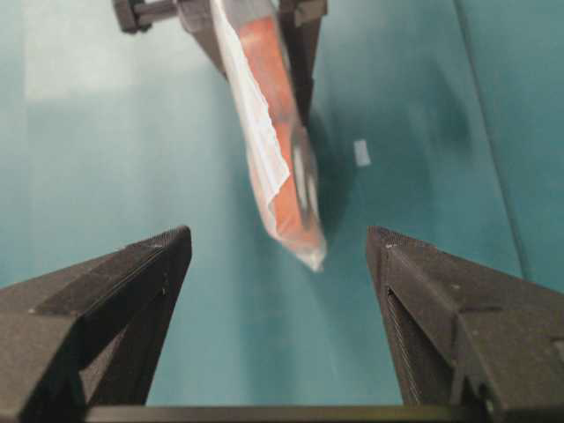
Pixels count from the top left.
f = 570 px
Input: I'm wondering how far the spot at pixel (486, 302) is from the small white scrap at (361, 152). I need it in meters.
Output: 0.313 meters
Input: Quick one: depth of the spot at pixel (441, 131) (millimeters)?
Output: 393 millimeters
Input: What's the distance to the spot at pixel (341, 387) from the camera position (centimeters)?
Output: 36.5 centimeters
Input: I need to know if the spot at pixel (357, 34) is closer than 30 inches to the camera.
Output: Yes
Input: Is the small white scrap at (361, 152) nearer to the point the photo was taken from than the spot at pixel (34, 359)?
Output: No
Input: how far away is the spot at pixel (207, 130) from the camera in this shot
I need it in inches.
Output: 16.6 inches
